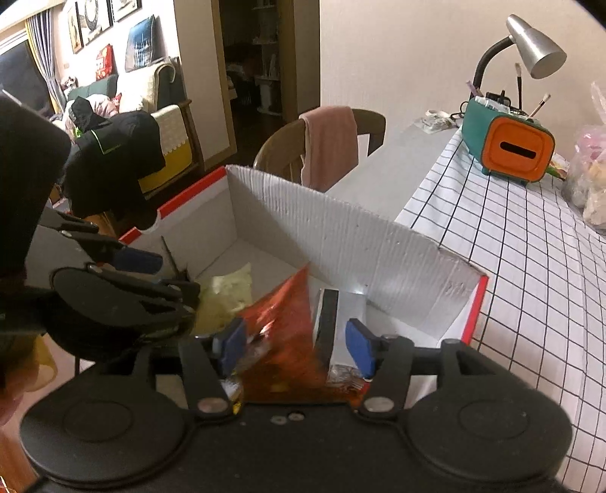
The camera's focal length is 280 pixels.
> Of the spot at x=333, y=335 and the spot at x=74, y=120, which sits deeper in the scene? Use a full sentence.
For the spot at x=333, y=335 versus the spot at x=74, y=120, the deeper object is the spot at x=74, y=120.
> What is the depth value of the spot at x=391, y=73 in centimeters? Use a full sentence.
From the viewpoint of this photo, the spot at x=391, y=73 is 82.0cm away.
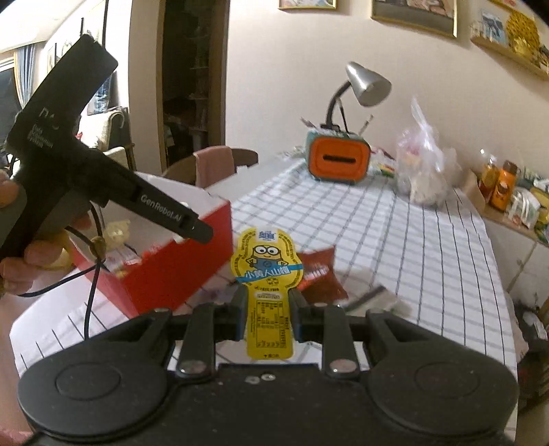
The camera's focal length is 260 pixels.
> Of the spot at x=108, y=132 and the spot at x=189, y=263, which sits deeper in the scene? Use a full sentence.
For the spot at x=108, y=132 versus the spot at x=189, y=263, the deeper object is the spot at x=108, y=132.
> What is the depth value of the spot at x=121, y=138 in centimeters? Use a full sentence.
From the viewpoint of this photo, the spot at x=121, y=138 is 170.3cm away.
